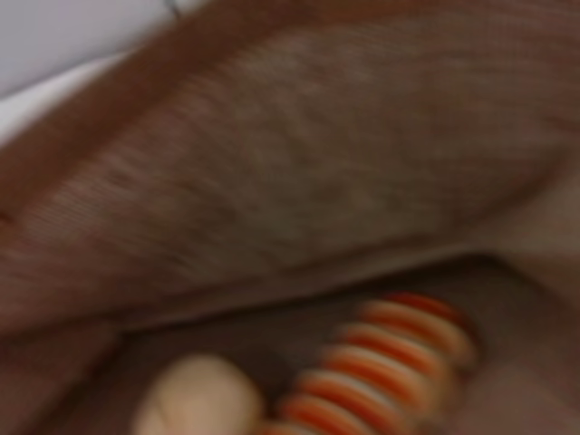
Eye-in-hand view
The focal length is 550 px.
Give me the range from the camera to the spot at pixel (41, 63). Answer: 0.676 metres.
the depth at the spot at pixel (21, 40)? Answer: 0.656 metres.
Find the distance between the spot at pixel (41, 63) and the spot at pixel (21, 40). Answer: 0.034 metres.
